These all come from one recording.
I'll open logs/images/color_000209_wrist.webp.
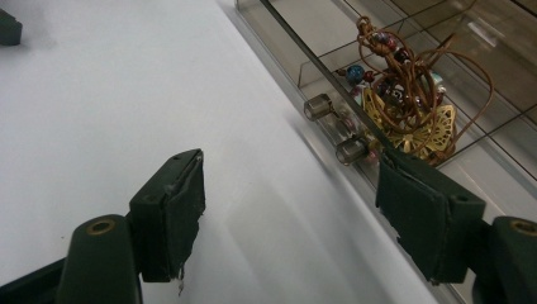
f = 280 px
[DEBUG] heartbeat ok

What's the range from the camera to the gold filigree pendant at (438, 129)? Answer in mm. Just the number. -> 121
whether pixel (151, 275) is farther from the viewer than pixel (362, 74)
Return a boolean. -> False
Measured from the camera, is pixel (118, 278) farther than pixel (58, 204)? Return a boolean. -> False
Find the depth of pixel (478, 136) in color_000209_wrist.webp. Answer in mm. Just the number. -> 138
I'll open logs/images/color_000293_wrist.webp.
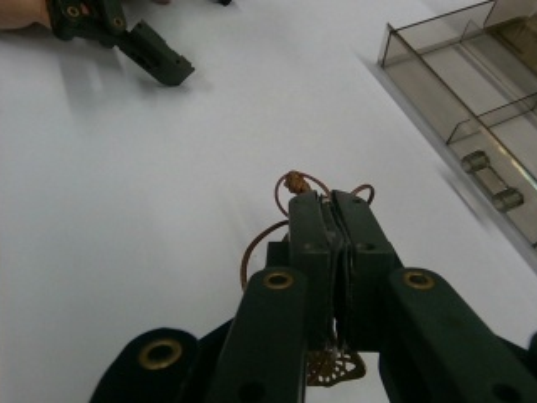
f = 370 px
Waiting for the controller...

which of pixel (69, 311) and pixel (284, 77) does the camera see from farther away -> pixel (284, 77)
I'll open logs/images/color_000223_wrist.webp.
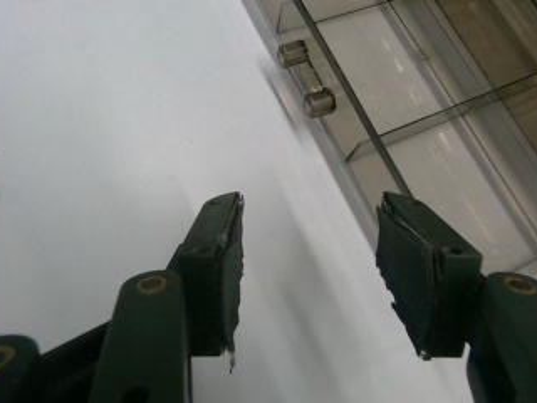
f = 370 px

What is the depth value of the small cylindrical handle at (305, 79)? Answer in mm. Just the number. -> 152
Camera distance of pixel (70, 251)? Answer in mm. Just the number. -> 134
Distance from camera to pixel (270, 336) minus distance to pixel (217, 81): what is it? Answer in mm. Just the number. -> -29
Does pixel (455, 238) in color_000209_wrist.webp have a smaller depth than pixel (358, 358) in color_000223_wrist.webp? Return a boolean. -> True
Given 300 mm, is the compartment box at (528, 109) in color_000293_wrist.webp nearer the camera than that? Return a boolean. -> True
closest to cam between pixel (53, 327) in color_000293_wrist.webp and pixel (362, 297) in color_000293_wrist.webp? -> pixel (362, 297) in color_000293_wrist.webp
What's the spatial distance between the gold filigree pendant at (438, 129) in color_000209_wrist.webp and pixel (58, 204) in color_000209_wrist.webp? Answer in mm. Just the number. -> 172
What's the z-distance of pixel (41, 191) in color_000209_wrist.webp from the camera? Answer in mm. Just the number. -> 125
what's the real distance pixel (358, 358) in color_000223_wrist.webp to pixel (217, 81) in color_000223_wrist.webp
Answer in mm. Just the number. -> 129
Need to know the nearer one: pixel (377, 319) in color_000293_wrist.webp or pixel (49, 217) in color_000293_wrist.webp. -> pixel (377, 319) in color_000293_wrist.webp
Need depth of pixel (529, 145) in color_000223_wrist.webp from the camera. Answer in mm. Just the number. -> 174
